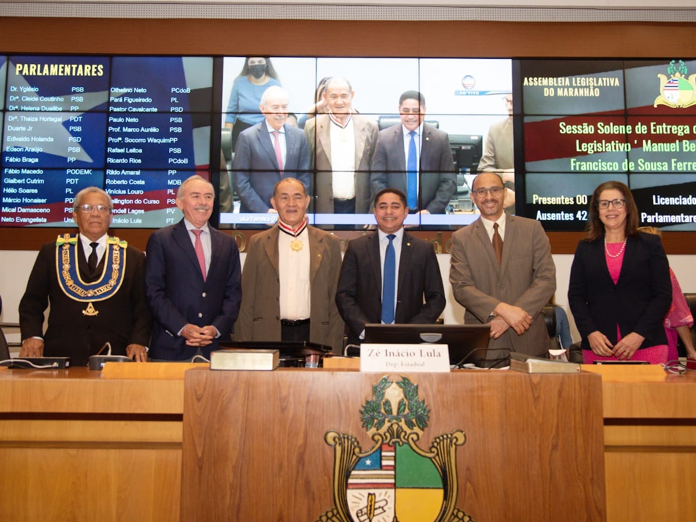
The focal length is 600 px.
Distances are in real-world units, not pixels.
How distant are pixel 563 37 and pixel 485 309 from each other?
4.26 meters

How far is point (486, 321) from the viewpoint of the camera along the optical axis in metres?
2.82

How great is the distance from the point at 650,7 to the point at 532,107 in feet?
5.43

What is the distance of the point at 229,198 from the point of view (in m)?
5.72

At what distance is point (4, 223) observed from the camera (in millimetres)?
5745

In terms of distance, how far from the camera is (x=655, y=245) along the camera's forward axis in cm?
268

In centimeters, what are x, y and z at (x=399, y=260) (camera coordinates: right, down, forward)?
(27, 0, 316)

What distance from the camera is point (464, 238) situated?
3125mm

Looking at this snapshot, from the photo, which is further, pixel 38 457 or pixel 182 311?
pixel 182 311

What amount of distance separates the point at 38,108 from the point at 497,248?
488cm

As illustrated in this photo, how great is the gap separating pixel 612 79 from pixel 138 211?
4.80 m

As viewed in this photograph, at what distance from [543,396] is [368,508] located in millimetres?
454

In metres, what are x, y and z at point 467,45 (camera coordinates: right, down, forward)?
(1.18, -2.14, 5.94)

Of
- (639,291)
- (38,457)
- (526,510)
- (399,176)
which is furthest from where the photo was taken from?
(399,176)

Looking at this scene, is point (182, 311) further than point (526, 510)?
Yes

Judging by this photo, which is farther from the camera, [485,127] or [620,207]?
[485,127]

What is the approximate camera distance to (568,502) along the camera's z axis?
1296mm

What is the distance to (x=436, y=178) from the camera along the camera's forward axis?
18.8 feet

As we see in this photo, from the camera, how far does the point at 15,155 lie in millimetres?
5799

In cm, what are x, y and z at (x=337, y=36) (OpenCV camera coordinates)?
(-11, -224, 597)

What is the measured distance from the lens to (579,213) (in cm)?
575

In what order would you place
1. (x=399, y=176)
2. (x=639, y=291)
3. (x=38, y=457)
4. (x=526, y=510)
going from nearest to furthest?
(x=526, y=510)
(x=38, y=457)
(x=639, y=291)
(x=399, y=176)

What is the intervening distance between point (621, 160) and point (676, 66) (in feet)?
3.78
